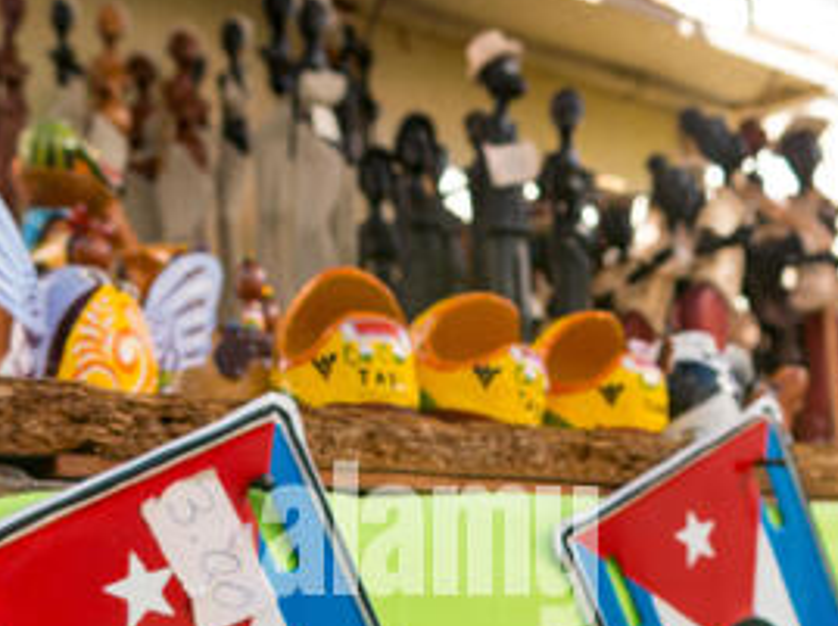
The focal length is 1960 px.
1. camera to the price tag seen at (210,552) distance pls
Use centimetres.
Close to 80.7 centimetres.
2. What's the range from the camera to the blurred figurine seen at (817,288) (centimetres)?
Roughly 124.8 centimetres.
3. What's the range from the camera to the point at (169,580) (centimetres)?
Roughly 79.5 centimetres.
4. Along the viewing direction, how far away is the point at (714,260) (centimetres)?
I'd estimate 122.4 centimetres.
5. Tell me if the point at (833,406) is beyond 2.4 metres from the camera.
No
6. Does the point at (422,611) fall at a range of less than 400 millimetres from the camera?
No
